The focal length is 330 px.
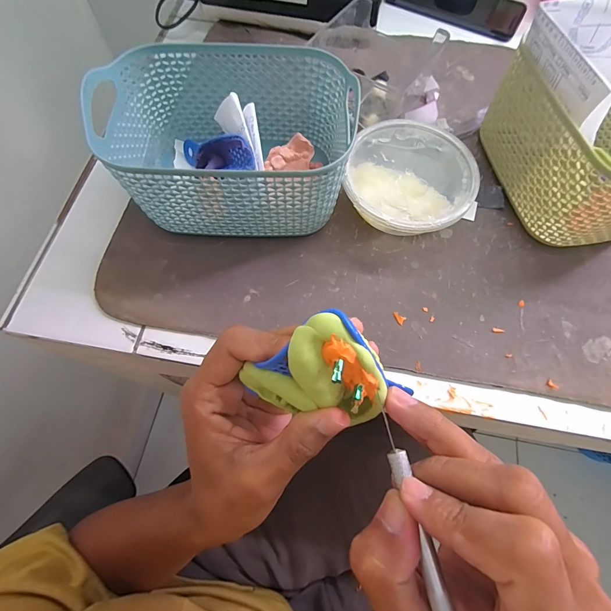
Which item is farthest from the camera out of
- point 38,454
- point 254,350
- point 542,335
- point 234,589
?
point 38,454

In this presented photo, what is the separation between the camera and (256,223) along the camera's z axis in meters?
0.25

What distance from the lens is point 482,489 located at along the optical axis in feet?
0.38

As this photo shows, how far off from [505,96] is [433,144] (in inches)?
2.95

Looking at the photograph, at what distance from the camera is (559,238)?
0.852 ft

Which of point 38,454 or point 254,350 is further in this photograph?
point 38,454

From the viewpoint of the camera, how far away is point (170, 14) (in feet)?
1.28

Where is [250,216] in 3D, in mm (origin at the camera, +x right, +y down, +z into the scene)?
(-40, -64, 238)

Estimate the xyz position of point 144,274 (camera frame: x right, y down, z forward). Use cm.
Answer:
(-12.8, -2.5, 25.9)

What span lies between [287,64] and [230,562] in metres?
0.49

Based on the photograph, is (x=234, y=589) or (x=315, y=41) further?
(x=234, y=589)

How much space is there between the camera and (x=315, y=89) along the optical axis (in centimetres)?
26.0

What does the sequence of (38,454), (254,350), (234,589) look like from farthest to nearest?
(38,454), (234,589), (254,350)

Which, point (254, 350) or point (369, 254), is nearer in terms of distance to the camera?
point (254, 350)

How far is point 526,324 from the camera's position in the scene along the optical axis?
0.25 meters

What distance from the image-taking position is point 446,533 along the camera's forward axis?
0.362 ft

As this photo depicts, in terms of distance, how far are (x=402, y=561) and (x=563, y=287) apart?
0.815 ft

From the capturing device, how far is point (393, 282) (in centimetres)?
26.2

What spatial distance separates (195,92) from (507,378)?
0.33 meters

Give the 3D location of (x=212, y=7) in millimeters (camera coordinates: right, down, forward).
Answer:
(-102, -326, 359)

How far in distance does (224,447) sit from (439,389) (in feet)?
0.50

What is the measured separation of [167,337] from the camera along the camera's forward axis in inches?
9.64

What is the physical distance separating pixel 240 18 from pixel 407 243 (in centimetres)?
32.0
